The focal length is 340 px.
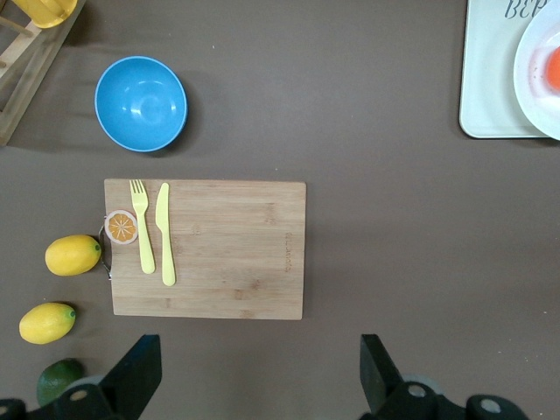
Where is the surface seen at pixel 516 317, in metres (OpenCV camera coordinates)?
(0.412, 0.182, 0.592)

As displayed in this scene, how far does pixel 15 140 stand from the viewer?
1.811ft

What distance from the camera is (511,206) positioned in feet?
1.845

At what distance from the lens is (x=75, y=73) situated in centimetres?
53.4

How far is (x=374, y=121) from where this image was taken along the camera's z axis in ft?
1.781

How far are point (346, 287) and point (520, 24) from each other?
49.4 centimetres

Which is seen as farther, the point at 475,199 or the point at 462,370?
the point at 462,370

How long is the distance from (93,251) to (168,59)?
0.329 metres

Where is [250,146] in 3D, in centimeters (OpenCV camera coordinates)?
(-5.2, -10.9, 55.1)

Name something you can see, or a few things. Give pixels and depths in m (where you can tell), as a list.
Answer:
- orange (553, 69)
- plate (536, 97): 0.532 m

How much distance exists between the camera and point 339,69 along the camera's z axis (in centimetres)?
53.1

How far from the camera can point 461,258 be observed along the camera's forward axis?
577 mm

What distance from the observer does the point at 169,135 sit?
1.727 feet

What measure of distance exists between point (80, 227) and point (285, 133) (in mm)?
383

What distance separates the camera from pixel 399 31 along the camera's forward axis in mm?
521

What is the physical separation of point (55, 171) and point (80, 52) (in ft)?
0.640

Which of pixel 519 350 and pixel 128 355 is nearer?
pixel 128 355
